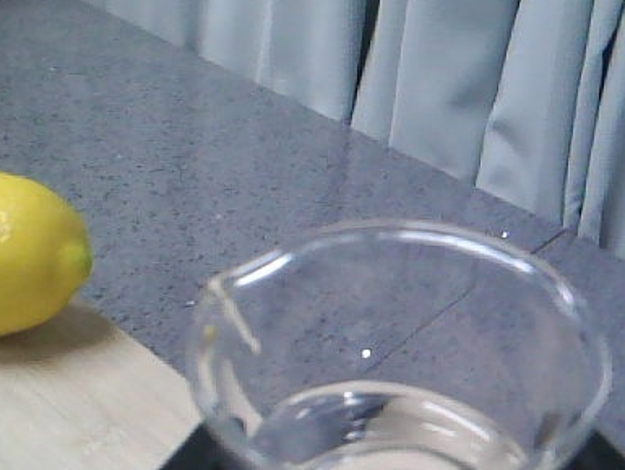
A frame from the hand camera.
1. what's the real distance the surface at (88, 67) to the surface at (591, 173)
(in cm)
roughly 41.6 centimetres
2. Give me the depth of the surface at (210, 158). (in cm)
roughly 57.2 centimetres
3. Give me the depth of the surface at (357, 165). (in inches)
roughly 23.8 inches
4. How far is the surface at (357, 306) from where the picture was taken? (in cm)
roughly 11.6 centimetres
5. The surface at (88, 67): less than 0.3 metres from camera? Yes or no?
no
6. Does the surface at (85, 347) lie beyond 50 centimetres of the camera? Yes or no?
no
